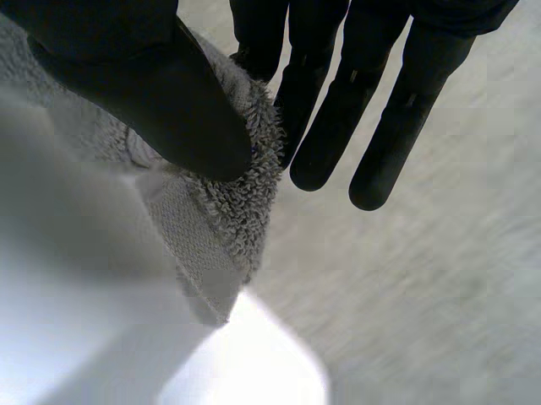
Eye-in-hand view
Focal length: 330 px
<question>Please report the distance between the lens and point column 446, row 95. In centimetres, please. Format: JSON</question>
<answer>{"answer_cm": 50.1}</answer>
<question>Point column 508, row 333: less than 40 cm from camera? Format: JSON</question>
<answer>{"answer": false}</answer>
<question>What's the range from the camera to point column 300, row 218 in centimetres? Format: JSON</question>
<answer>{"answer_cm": 55.5}</answer>
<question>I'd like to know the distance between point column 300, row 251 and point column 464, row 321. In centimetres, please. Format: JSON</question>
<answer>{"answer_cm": 27.9}</answer>
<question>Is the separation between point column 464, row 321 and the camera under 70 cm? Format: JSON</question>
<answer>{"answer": true}</answer>
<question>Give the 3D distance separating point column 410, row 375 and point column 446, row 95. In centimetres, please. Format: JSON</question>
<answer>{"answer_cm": 45.1}</answer>
